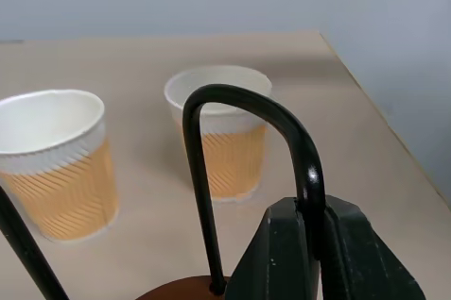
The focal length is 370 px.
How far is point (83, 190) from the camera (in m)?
0.23
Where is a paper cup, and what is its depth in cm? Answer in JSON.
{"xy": [60, 182], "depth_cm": 22.0}
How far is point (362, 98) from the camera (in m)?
0.41
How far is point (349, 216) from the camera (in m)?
0.08
